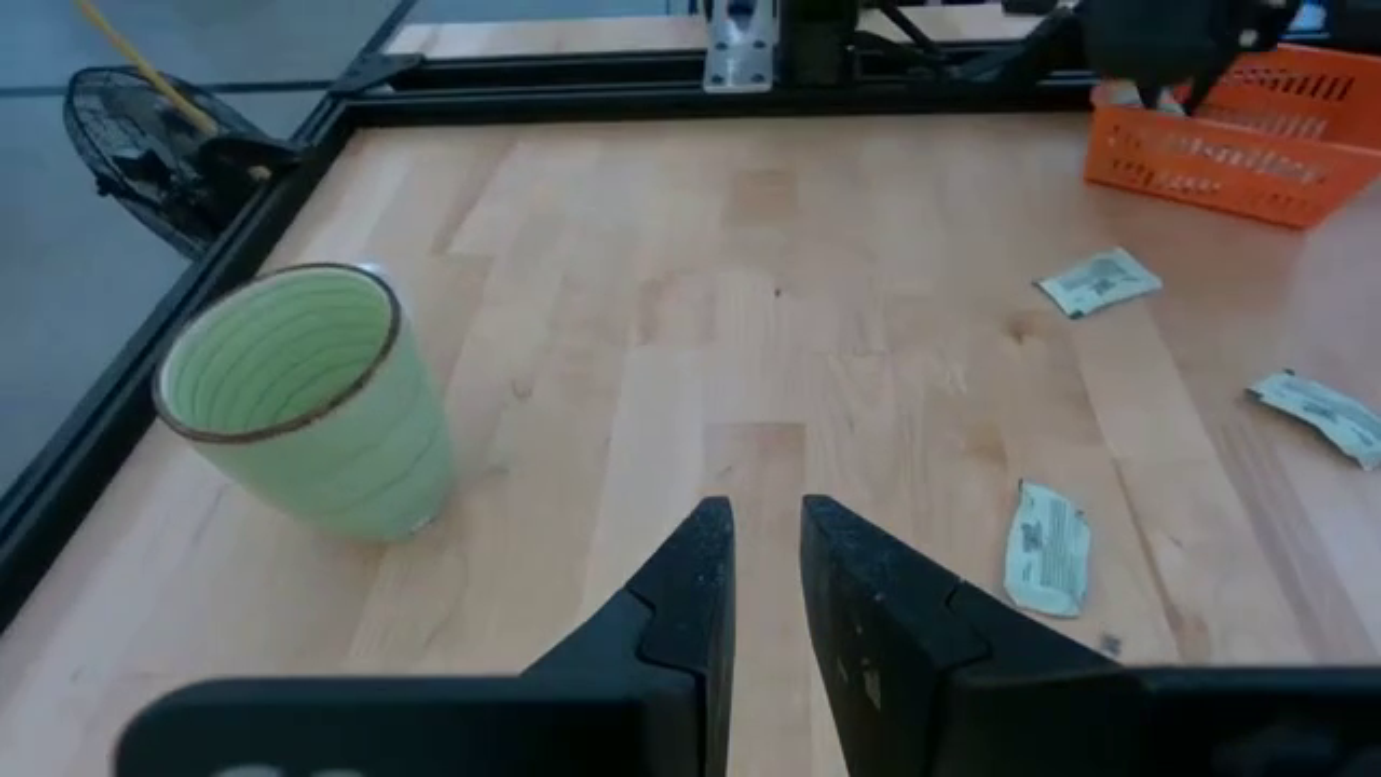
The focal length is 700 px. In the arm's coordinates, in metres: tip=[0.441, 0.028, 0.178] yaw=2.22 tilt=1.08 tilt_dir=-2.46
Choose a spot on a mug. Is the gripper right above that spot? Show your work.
Mug: pixel (309, 424)
Going straight down, the gripper lands: below the image
Gap right in the image ≈ -0.143 m
Gap up in the image ≈ 0.089 m
Image right, in the arm's axes = (cos(yaw), sin(yaw)) = (cos(2.22), sin(2.22)) = (-0.605, 0.797)
Image up, in the arm's axes = (-sin(yaw), cos(yaw)) = (-0.797, -0.605)
Move = gap right · image right + gap up · image up = -0.143 · (-0.605, 0.797) + 0.089 · (-0.797, -0.605) = (0.016, -0.168) m
Target = tip + move = (0.441, 0.028) + (0.016, -0.168) = (0.457, -0.140) m
Distance to move = √(0.016² + (-0.168)²) = 0.169 m
Lined up (within 0.02 m)? 0.169 ≥ 0.02, so no
